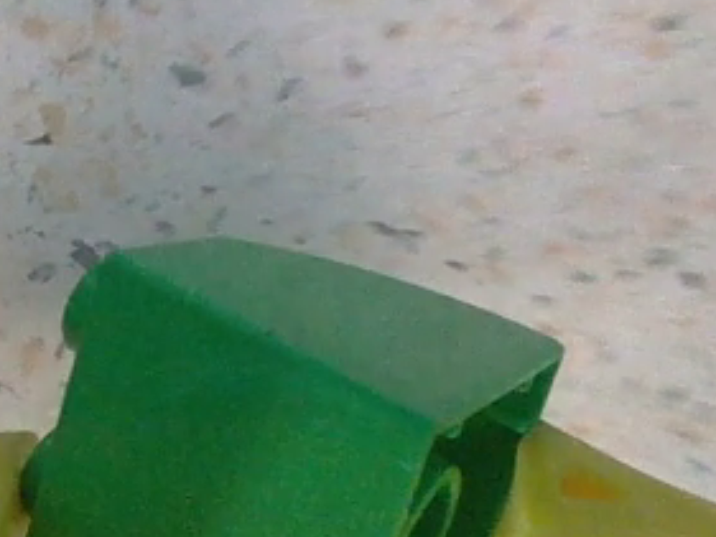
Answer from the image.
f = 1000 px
Q1. Hey, which is nearer the camera, the spot at pixel <34, 52> or the spot at pixel <324, 306>?
A1. The spot at pixel <324, 306>.

Q2. The spot at pixel <268, 495>: more than 0.12 metres from the lens or not? Reply YES or NO.
A2. NO.

Q3. Compute the depth of the spot at pixel <324, 337> in camera coordinates. Measure in m.
A3. About 0.079 metres.

Q4. Find out if the spot at pixel <684, 479> is farther than 0.07 metres from the camera
Reply YES or NO.
A4. YES.

